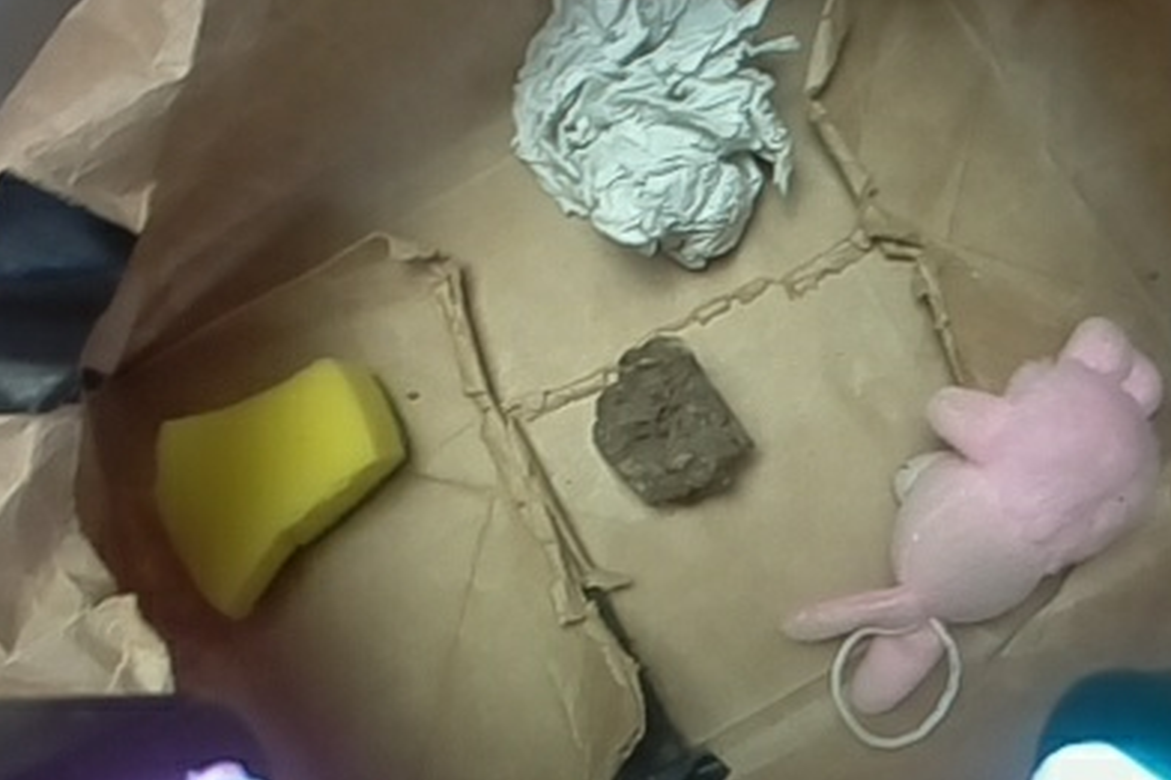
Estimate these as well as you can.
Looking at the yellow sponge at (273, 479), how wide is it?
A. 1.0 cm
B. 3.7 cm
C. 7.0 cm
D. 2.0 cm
B
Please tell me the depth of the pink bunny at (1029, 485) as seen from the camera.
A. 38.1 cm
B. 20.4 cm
B
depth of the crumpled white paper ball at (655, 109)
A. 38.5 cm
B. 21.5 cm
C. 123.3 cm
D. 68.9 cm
B
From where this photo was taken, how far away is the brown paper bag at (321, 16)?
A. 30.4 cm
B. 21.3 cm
B
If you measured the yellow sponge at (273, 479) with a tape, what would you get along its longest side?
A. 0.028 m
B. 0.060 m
B
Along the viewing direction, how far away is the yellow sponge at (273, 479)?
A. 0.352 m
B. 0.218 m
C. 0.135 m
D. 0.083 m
B
